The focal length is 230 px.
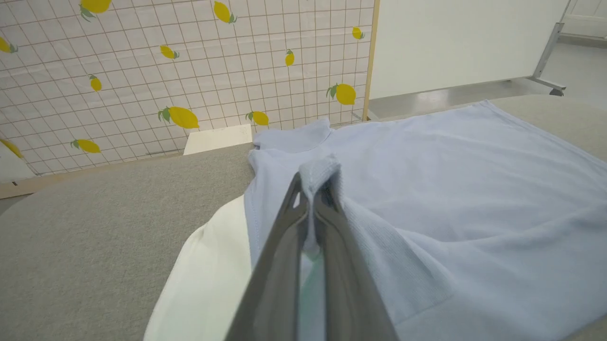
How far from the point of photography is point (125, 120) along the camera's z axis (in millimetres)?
755

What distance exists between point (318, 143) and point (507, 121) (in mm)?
323

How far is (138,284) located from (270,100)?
0.71 meters

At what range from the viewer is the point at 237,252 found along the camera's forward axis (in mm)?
205

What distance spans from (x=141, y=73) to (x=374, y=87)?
931mm

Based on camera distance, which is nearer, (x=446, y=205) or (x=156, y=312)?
(x=156, y=312)

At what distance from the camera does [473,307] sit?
0.16 m

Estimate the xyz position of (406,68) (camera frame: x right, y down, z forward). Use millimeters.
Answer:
(492, -439, 1075)

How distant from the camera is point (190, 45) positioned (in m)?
0.67

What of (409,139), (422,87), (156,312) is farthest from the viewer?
(422,87)

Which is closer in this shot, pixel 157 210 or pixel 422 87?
pixel 157 210

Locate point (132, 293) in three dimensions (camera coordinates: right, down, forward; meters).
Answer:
(-0.142, 0.111, 0.188)

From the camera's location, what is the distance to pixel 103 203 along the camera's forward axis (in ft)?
0.92

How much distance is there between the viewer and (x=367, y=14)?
731 mm

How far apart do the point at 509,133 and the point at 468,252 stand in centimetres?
25.5

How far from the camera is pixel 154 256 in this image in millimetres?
214

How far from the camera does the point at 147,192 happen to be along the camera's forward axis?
11.46 inches

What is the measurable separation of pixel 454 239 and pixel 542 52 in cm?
170.4

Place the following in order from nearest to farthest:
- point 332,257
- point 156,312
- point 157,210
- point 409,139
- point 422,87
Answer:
point 332,257
point 156,312
point 157,210
point 409,139
point 422,87

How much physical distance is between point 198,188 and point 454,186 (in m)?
0.30

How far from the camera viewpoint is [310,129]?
368 millimetres

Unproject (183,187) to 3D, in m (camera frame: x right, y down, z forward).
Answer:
(-0.148, 0.032, 0.290)

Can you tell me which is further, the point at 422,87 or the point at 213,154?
the point at 422,87
